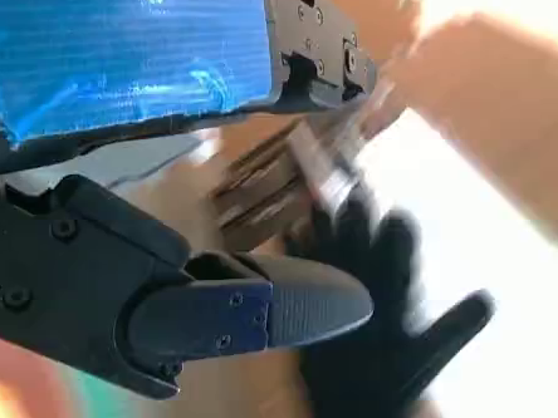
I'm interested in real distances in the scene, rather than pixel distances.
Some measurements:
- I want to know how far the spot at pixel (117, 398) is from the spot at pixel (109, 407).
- It comes to 0.016 m.
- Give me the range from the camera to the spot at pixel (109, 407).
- Depth: 0.473 m.
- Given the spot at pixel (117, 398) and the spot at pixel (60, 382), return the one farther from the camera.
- The spot at pixel (117, 398) is more distant.
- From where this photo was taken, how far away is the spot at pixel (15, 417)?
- The camera is 0.295 m from the spot at pixel (15, 417).
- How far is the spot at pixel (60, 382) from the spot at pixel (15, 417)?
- ~0.030 m
